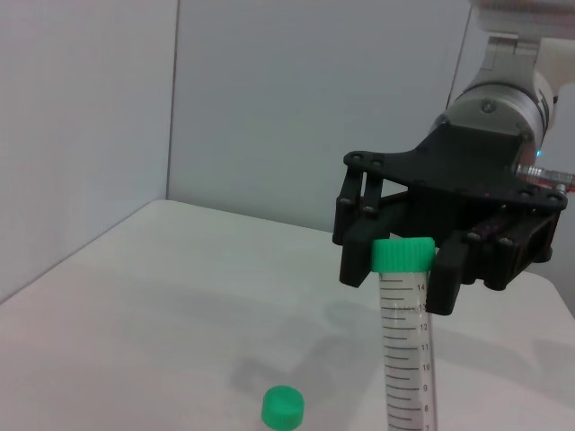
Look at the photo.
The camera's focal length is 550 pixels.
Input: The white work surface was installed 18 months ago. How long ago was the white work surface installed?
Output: 18 months ago
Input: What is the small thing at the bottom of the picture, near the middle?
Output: A round green cap-like object
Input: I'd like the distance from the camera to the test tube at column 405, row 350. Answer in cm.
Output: 24.5cm
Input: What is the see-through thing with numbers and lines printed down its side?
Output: A capped test tube
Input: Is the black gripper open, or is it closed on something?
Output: The gripper is closed on something it is holding.
